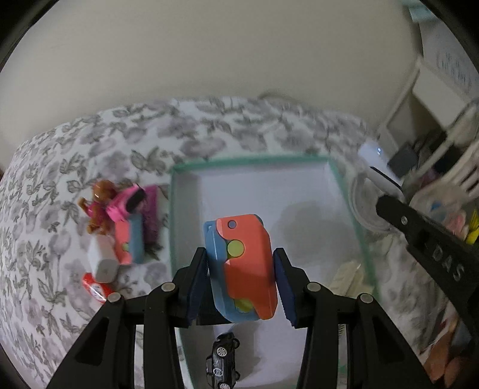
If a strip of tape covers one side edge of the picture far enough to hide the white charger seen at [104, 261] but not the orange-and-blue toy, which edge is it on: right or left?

Left.

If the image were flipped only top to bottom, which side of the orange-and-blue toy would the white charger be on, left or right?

Left.

